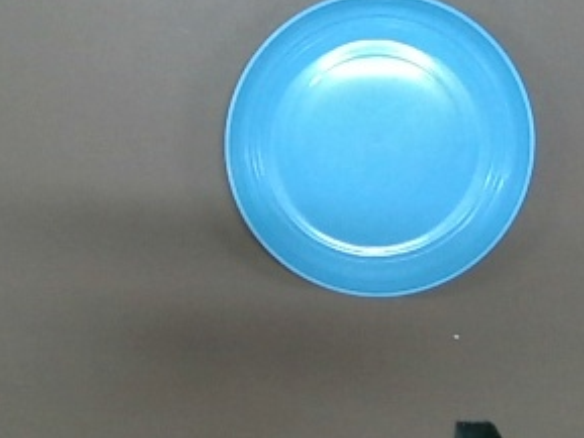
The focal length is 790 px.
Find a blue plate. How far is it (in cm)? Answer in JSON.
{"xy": [378, 136], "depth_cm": 52.0}
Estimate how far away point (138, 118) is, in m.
0.53
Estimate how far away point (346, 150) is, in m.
0.52
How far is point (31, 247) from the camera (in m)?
0.54
